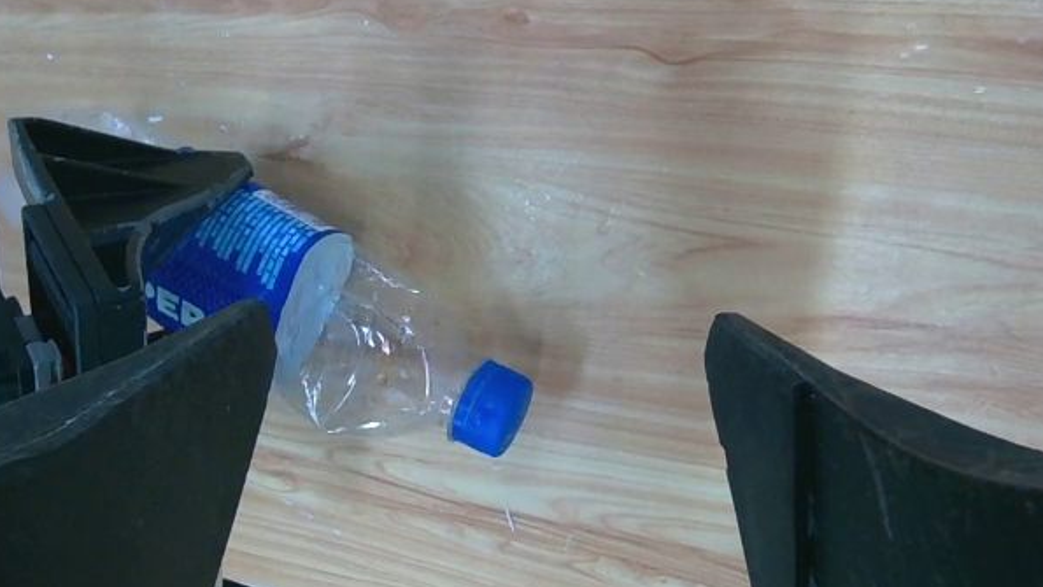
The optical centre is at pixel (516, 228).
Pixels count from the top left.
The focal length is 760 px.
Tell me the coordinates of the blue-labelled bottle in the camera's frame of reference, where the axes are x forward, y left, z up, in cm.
(30.8, 5.5, -5.9)
